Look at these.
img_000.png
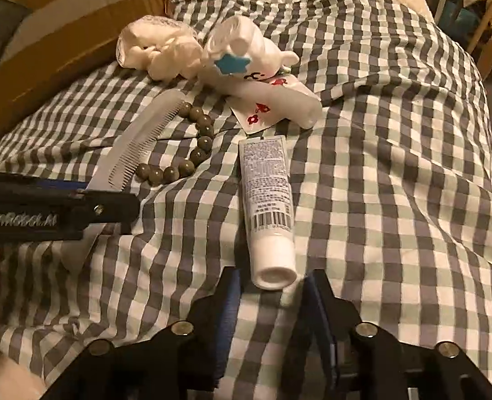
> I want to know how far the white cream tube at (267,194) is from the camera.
It's roughly 14.1 cm from the lens.
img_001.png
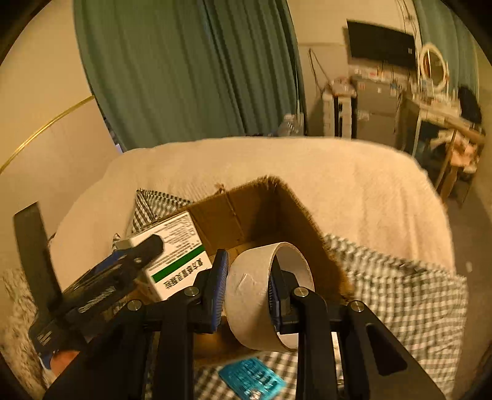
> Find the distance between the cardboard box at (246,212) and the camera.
About 33.6 cm.
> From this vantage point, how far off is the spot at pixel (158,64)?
It's about 108.4 cm away.
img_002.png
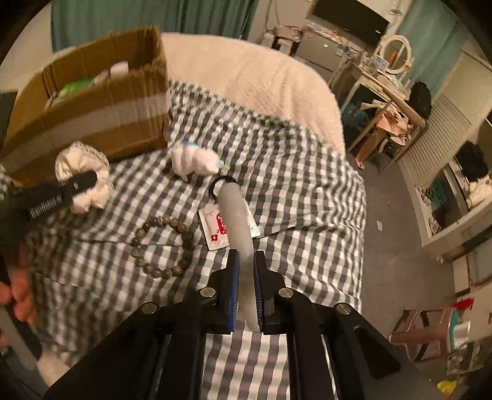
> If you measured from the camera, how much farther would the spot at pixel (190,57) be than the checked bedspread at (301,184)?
Close to 8.6 cm.
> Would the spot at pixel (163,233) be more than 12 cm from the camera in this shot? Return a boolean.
True
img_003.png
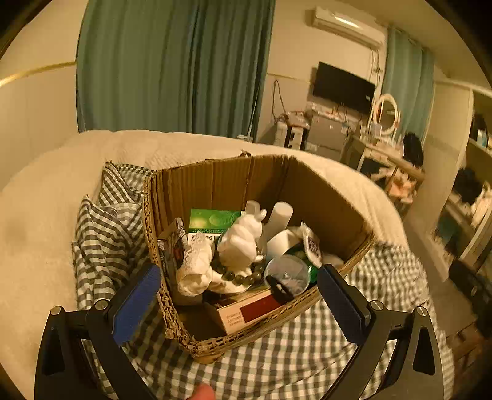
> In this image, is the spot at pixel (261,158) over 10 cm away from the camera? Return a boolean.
True
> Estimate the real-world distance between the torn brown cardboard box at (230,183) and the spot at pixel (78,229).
About 28.8 cm apart.
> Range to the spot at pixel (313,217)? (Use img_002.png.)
The camera is 23.3 cm from the spot at pixel (313,217).
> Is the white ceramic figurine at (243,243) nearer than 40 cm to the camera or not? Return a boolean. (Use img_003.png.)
True
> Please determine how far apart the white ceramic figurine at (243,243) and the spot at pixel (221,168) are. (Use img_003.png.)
That's roughly 14.2 cm.
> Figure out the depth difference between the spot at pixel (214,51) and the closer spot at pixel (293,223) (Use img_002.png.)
About 14.1 cm.
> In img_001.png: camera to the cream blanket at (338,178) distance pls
Close to 41.2 cm.
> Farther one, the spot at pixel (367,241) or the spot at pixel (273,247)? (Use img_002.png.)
Probably the spot at pixel (367,241).
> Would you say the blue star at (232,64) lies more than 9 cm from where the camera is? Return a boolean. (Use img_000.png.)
True
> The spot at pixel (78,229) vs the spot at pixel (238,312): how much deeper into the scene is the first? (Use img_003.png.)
The spot at pixel (78,229) sits 7.8 cm further back.
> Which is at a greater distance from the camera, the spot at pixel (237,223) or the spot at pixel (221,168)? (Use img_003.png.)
The more distant is the spot at pixel (221,168).
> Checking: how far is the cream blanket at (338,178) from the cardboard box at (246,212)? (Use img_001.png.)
roughly 24.5 cm
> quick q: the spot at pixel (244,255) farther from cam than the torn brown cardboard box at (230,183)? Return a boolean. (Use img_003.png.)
False
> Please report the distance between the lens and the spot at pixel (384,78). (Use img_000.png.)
Estimated at 18.1 cm.
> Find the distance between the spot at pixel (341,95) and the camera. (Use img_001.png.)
About 129.8 cm.
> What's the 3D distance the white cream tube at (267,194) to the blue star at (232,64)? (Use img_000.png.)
Close to 11.4 cm.
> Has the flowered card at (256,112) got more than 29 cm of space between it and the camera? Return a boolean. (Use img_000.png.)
False
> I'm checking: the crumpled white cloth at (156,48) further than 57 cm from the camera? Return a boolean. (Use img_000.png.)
False
